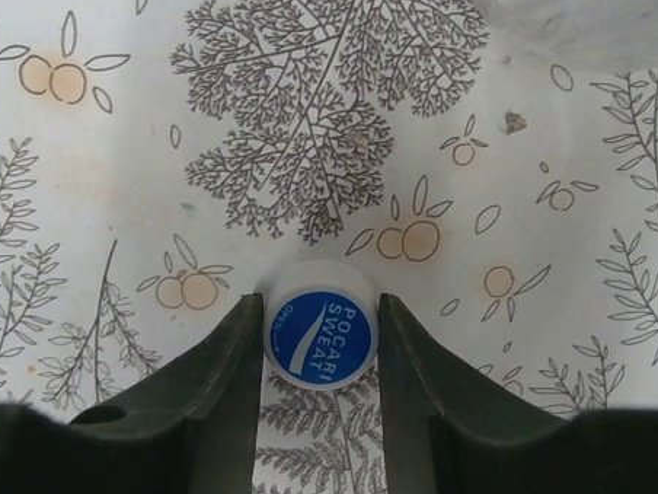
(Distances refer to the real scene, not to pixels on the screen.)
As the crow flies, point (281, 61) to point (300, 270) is 2.0 inches.
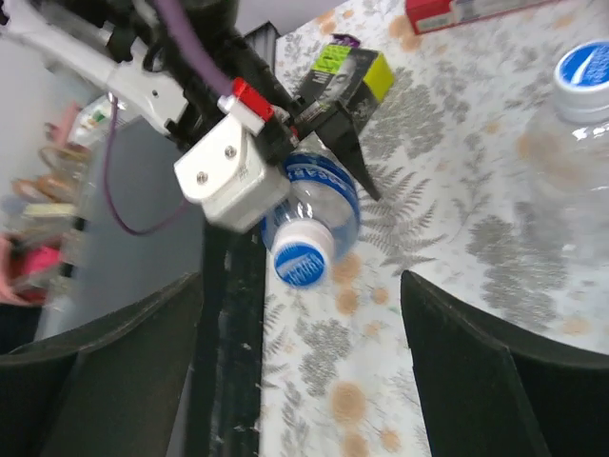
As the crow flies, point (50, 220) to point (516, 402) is 51.6 inches.
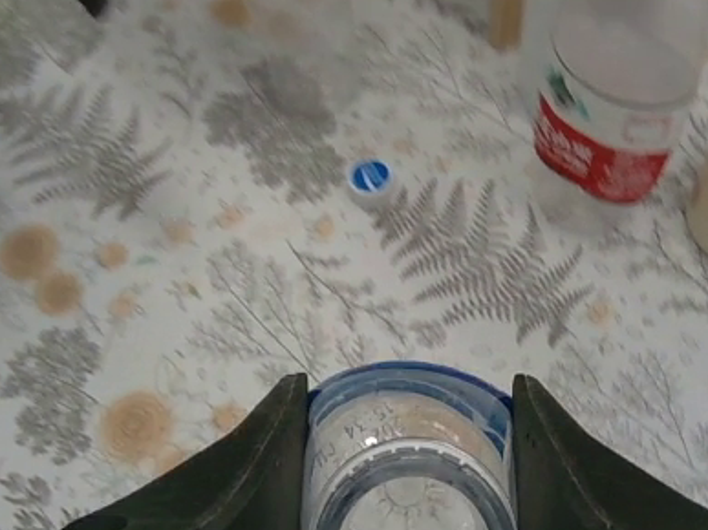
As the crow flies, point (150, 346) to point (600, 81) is 11.5 inches.
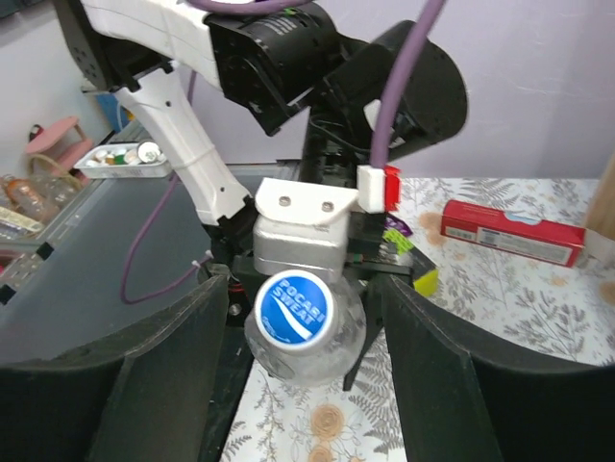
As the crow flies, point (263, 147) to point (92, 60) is 18.3 inches.
